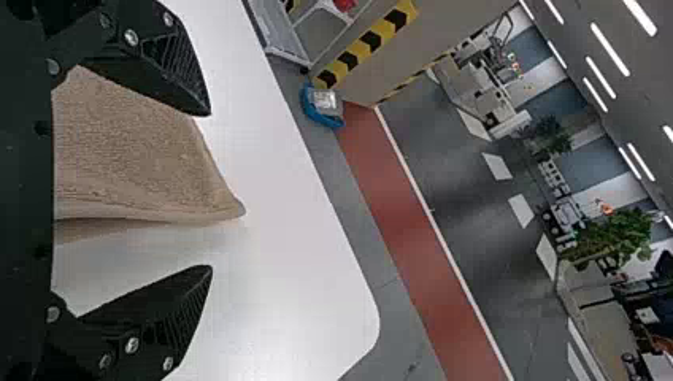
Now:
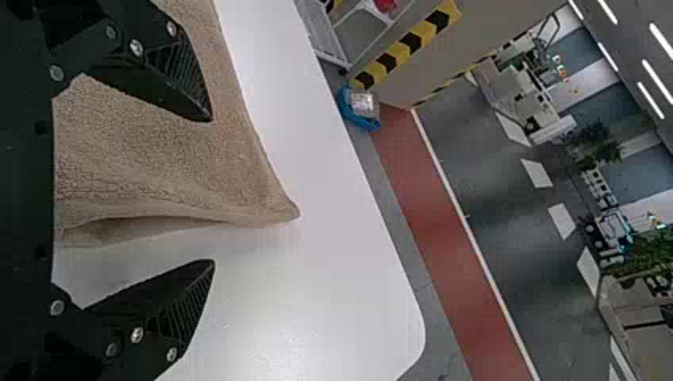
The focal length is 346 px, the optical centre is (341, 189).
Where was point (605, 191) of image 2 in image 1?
[559, 181]
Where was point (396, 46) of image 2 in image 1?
[356, 45]
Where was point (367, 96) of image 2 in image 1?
[329, 94]
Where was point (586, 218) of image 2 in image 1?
[543, 207]
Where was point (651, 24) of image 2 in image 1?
[592, 23]
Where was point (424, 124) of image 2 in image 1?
[388, 121]
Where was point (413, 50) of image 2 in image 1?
[373, 48]
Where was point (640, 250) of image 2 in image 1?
[592, 234]
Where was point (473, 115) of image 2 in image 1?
[437, 112]
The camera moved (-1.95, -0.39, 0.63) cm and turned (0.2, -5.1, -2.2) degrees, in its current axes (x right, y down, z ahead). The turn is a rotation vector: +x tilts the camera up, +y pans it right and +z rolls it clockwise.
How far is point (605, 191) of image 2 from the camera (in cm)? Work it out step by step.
In image 1: (559, 181)
Lens distortion: small
Corrected for the turn = (559, 181) rotated by (-0.2, 5.1, 2.2) degrees = (605, 191)
Shift in x = 605 - 605 = 0 px, too small to triangulate
Estimated depth ≈ 1211.0 cm
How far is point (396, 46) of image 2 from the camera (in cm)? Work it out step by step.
In image 1: (356, 45)
Lens distortion: small
Corrected for the turn = (356, 45) rotated by (-0.2, 5.1, 2.2) degrees = (393, 46)
Shift in x = 393 - 396 = -3 px, too small to triangulate
Estimated depth ≈ 210.7 cm
